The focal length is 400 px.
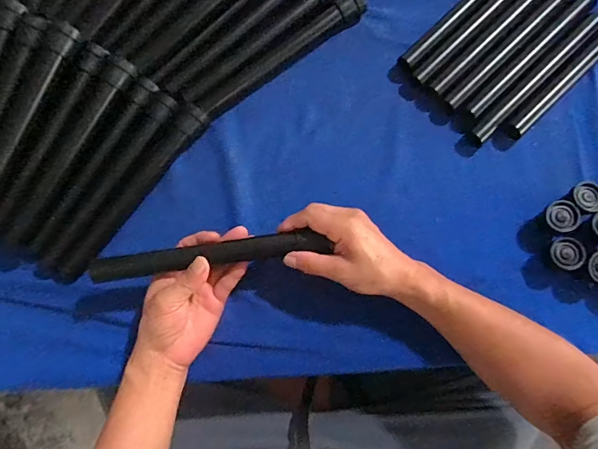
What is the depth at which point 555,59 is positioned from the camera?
462mm

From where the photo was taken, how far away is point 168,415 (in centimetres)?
40.9

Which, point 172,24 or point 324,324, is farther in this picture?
point 172,24

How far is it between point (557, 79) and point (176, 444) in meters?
0.64

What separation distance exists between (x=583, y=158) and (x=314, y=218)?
33.7 centimetres

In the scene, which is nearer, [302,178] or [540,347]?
[540,347]

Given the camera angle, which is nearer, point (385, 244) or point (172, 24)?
point (385, 244)

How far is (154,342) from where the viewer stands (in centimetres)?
40.6

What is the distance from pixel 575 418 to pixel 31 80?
66.6 cm

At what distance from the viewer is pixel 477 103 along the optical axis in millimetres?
472

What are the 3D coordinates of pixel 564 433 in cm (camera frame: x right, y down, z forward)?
(25.4, 20.0, 36.4)

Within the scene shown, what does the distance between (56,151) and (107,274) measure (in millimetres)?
167

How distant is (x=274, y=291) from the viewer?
0.46 m

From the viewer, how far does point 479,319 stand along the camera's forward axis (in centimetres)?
38.7

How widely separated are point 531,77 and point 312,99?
0.26 meters

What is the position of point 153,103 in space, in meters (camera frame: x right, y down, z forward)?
(-0.175, -0.147, 0.505)

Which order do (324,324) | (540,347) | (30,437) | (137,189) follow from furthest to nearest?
(30,437) > (137,189) > (324,324) > (540,347)

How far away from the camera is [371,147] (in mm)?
501

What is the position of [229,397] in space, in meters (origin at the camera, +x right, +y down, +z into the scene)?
(-0.094, 0.236, 0.545)

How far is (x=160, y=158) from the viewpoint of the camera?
1.692 feet

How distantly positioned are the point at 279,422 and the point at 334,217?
0.31 m

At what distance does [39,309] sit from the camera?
487mm

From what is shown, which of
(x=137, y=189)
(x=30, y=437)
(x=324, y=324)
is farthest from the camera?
(x=30, y=437)
